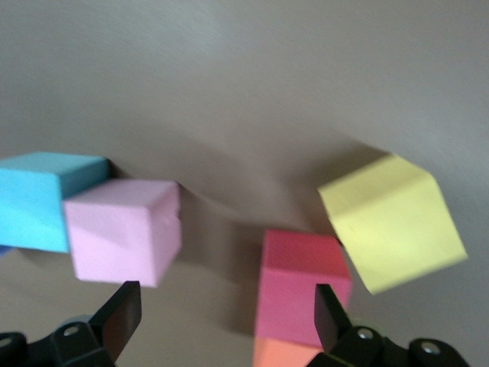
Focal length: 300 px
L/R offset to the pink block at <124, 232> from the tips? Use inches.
2.8 to the left
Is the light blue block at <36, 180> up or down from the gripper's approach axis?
up
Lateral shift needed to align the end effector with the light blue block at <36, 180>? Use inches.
5.1 to the left
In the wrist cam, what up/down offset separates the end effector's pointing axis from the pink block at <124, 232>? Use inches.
1.1 up
